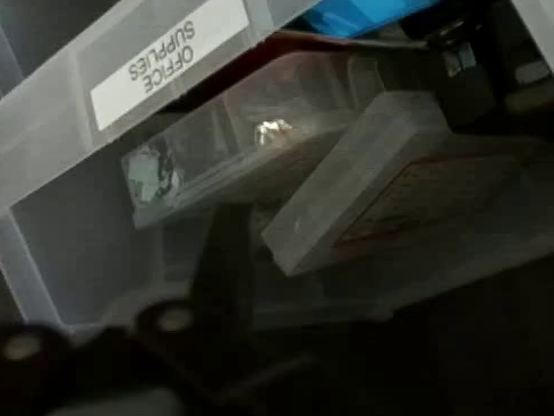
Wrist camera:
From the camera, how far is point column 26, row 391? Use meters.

Approx. 0.101 m

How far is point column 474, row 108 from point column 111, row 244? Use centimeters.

Approx. 19.0 cm

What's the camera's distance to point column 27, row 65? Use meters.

Approx. 0.425 m

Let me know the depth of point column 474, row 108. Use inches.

Approx. 13.3 in

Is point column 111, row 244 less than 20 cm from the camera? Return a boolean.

False

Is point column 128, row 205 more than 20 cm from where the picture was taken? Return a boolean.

True

